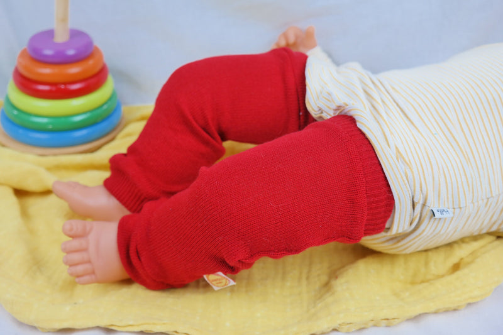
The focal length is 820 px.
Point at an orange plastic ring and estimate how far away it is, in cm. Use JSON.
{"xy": [60, 69], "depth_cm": 82.6}
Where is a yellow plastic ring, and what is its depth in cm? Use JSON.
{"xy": [60, 103], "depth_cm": 83.2}
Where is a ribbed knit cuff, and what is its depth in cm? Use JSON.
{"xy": [371, 179], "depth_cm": 64.6}
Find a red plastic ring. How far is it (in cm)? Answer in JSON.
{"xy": [60, 88], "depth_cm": 83.1}
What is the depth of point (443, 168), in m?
0.653
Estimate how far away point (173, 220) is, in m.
0.654
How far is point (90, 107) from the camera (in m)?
0.850
